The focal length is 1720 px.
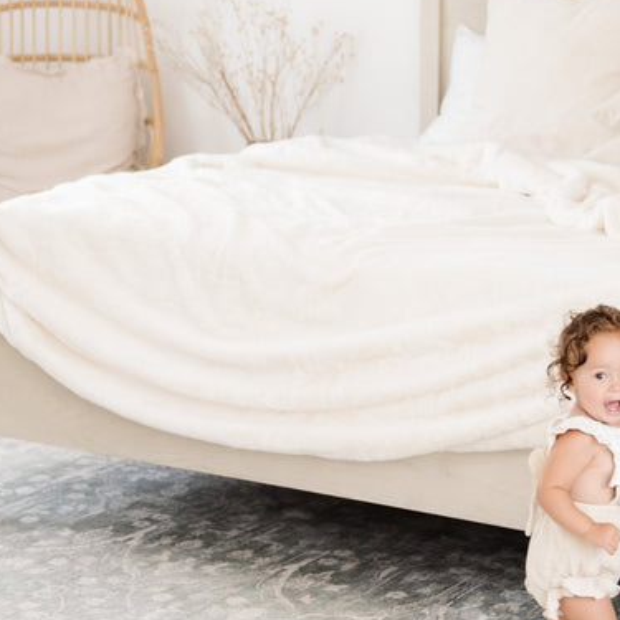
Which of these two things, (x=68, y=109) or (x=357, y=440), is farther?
(x=68, y=109)

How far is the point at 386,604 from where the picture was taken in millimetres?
2809

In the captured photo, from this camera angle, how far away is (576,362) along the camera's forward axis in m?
2.19

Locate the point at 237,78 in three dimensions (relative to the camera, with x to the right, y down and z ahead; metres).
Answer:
(-0.21, -0.68, 5.03)

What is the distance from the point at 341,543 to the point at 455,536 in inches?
8.4

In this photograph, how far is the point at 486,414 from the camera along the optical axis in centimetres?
263

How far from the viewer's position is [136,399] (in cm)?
303

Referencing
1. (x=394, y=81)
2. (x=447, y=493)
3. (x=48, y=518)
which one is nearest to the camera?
(x=447, y=493)

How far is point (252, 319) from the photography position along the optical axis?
2900 millimetres

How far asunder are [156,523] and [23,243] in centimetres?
58

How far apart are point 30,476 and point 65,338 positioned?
59cm

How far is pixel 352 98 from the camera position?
4847 mm

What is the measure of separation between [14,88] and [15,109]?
0.22 ft

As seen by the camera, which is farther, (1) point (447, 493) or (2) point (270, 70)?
(2) point (270, 70)

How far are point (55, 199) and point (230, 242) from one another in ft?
1.56

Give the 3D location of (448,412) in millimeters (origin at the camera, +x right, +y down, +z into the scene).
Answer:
(216, 160, 2679)

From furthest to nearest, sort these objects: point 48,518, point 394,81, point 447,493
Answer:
point 394,81
point 48,518
point 447,493

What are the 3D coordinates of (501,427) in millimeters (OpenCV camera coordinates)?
(291, 178, 2614)

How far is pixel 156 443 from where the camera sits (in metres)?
3.09

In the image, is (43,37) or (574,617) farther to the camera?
(43,37)

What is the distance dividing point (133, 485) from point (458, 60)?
1497 millimetres

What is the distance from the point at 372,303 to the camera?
2.77 m

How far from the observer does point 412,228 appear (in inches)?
116
